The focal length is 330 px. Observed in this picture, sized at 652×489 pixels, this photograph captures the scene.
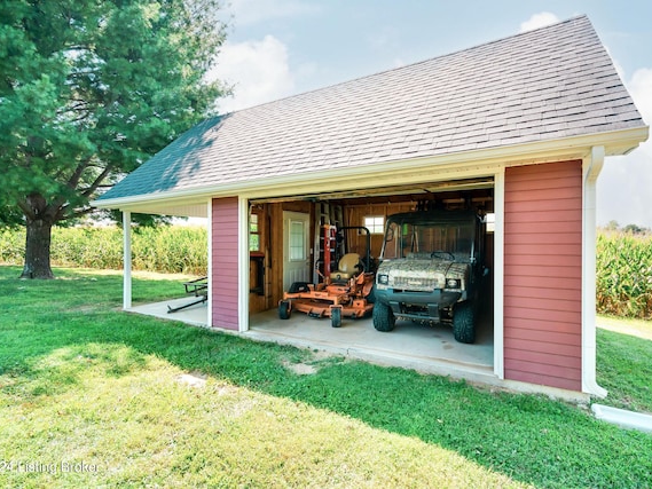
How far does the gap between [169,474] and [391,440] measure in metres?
1.57

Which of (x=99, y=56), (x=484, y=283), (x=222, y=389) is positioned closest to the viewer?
(x=222, y=389)

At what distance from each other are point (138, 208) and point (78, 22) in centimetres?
677

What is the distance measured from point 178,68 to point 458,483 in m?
12.9

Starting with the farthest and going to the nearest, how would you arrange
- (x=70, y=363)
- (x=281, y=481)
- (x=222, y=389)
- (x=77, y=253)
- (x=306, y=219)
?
(x=77, y=253) → (x=306, y=219) → (x=70, y=363) → (x=222, y=389) → (x=281, y=481)

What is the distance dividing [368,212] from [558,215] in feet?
19.1

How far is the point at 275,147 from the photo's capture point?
597cm

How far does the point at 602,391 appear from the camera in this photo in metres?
3.20

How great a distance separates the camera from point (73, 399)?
10.8ft

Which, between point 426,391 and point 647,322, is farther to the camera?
point 647,322

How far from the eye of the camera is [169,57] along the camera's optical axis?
10833 mm

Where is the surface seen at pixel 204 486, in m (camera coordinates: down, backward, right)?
(1.53, -2.15, -0.77)

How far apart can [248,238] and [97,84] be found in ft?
29.0

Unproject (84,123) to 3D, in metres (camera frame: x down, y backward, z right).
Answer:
(-3.75, -10.60, -7.44)

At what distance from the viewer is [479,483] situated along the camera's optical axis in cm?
209

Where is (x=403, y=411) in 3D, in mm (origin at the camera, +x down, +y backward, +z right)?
(1490, -2957, 698)

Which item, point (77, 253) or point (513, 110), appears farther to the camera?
point (77, 253)

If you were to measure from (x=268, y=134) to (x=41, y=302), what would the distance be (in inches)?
257

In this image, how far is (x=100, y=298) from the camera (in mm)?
8800

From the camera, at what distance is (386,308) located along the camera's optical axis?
5397mm

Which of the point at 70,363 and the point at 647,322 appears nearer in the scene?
the point at 70,363

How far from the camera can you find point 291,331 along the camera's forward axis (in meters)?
5.62

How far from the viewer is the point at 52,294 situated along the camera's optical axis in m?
8.99
